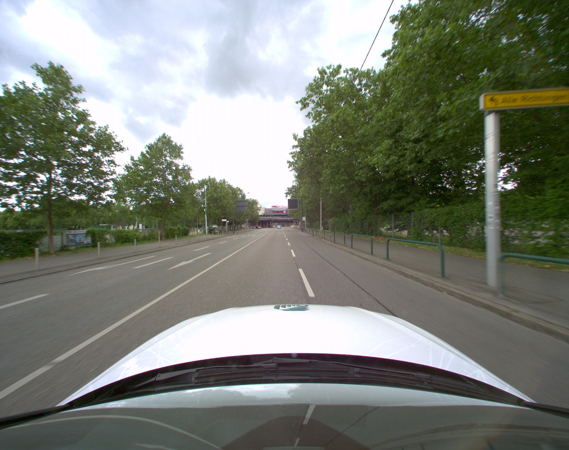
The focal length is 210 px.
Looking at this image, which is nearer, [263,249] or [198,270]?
[198,270]

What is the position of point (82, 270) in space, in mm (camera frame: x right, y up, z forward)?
(-8697, -1937, 8989)

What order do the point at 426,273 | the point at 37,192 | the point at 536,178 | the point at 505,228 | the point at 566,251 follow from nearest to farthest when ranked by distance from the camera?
the point at 426,273
the point at 566,251
the point at 505,228
the point at 536,178
the point at 37,192

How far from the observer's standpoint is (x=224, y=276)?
6536mm

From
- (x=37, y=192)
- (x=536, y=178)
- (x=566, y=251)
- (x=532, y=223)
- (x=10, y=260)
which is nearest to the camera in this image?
(x=566, y=251)

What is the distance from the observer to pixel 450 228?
438 inches

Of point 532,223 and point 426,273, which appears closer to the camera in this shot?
point 426,273

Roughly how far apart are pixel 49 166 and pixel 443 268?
20.1m

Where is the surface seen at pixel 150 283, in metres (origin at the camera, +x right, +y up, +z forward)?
(-3.86, -1.67, 5.97)

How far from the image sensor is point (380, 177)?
53.4 feet

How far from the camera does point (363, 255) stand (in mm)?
10002

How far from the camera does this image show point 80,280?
691cm

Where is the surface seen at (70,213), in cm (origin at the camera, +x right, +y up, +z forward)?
(-1355, 60, 1325)

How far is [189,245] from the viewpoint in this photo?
1985 centimetres

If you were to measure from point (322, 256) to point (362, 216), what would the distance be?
13.8 m

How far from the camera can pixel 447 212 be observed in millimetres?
11236

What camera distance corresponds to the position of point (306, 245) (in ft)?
52.4

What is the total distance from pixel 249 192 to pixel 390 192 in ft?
96.1

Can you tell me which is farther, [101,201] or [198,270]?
[101,201]

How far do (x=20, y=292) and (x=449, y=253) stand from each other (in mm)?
14951

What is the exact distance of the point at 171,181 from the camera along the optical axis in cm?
2449

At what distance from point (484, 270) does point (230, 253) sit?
36.4 ft

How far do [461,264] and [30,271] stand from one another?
1636 centimetres
